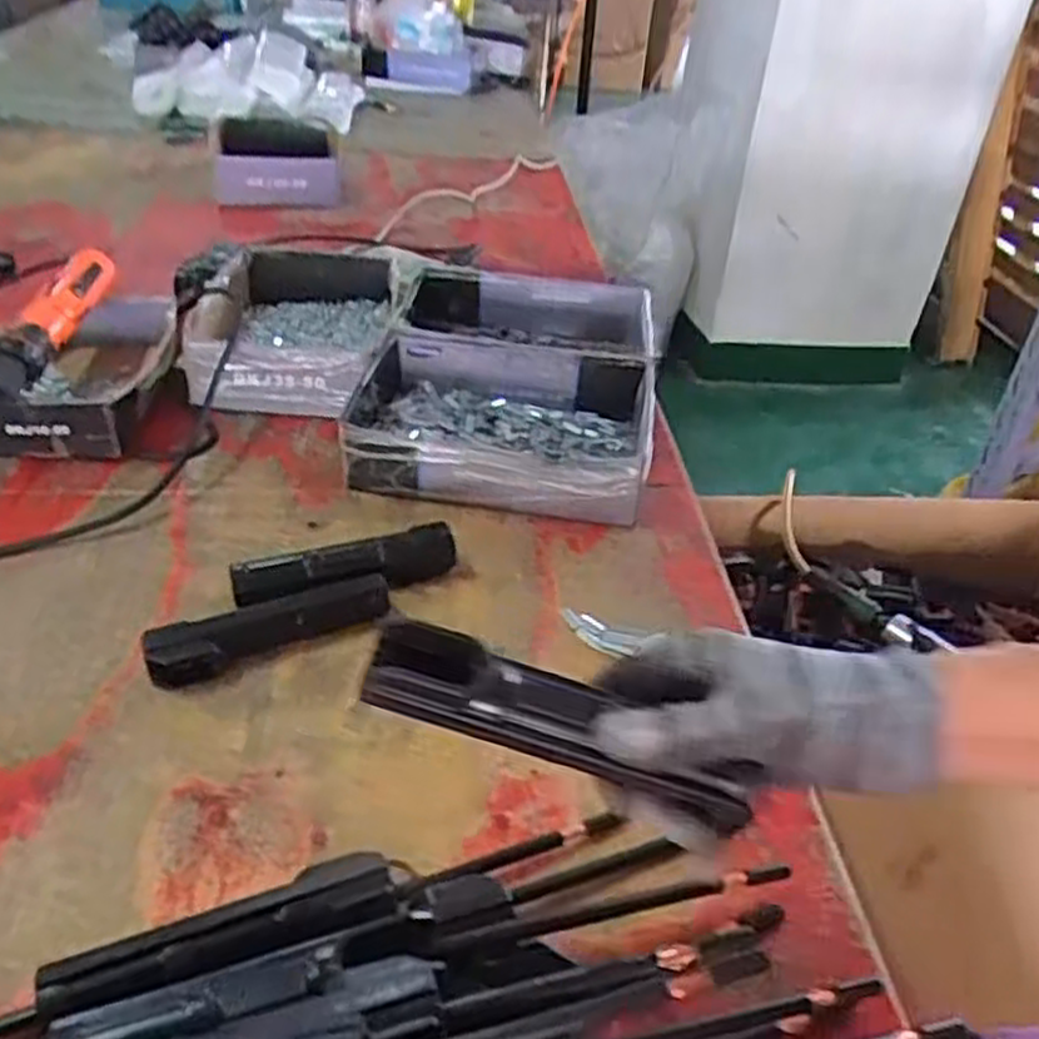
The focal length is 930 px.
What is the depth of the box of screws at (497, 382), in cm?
88.3
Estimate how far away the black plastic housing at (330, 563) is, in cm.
65.4
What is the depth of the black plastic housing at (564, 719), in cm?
35.3
